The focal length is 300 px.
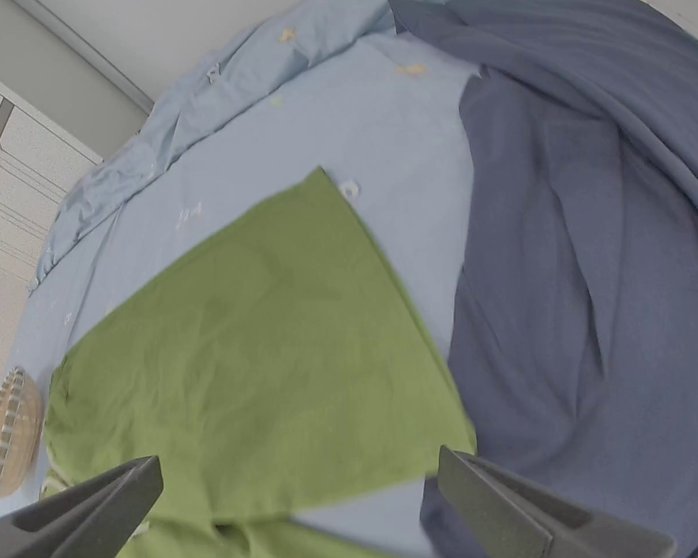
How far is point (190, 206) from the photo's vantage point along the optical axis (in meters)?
0.379

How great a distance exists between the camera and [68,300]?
0.485 metres

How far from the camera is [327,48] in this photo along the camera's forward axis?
1.408ft

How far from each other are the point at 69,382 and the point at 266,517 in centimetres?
35.1

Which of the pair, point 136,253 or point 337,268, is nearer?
point 337,268

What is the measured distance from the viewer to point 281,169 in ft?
1.050

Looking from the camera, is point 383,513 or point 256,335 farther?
point 256,335

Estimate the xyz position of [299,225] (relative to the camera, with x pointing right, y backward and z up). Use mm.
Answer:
(-42, -256, 47)

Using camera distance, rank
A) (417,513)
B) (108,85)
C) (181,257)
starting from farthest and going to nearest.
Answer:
(108,85) > (181,257) > (417,513)

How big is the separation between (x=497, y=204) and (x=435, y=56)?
0.245 meters

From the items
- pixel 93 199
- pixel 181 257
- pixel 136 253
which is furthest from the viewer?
pixel 93 199

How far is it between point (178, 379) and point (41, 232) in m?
1.917

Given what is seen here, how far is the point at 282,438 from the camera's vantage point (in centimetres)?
16.2

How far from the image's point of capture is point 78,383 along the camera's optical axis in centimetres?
26.5

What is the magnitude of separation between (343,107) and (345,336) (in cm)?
27.8

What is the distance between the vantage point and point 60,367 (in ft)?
1.038

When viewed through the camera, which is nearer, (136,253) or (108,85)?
(136,253)

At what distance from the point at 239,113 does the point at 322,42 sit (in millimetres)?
188

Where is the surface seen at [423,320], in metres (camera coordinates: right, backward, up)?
(0.045, -0.179, -0.024)

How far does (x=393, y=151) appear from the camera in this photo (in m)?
0.259

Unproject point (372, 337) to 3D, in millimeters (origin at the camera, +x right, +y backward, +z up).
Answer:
(15, -180, -35)

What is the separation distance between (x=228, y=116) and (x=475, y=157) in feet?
1.481

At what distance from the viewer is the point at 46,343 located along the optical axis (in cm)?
45.4
